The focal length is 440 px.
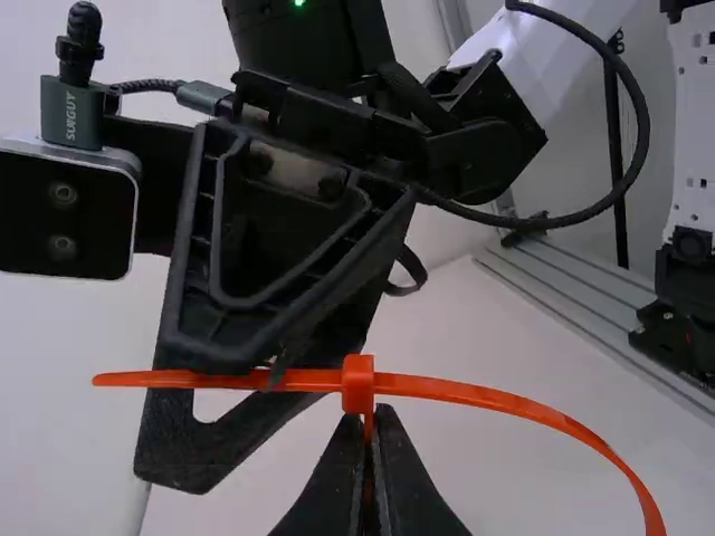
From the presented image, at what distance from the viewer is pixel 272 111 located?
142 millimetres

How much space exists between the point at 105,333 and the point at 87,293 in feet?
0.265

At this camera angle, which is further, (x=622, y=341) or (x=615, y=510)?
(x=622, y=341)

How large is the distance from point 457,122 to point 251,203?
0.133m

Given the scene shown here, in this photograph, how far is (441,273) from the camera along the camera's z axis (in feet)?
3.040

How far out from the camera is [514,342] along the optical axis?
25.70 inches

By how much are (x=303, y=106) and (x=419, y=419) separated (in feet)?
1.719

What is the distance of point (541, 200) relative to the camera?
3.042 ft

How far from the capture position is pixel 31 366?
1.877 feet

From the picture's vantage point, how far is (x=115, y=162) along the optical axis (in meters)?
0.139

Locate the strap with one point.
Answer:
[492,395]

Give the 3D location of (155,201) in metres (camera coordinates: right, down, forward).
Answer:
(-0.077, -0.026, 0.157)

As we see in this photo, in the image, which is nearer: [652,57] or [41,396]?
[41,396]

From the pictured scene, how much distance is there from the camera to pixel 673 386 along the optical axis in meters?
0.473

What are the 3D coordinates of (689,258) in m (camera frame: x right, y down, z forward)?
(0.277, -0.012, 0.370)

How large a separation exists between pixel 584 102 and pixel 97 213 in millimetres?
977

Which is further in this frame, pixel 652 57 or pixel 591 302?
pixel 652 57

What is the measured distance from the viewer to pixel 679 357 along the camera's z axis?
467 millimetres
